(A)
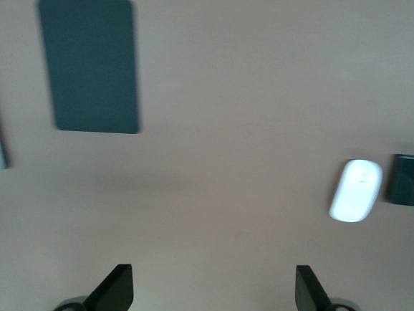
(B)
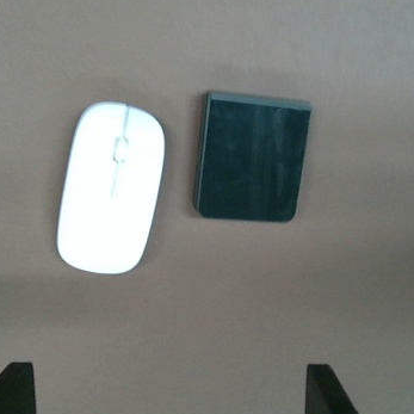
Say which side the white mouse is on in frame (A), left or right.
Right
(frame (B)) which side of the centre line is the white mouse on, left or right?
Left
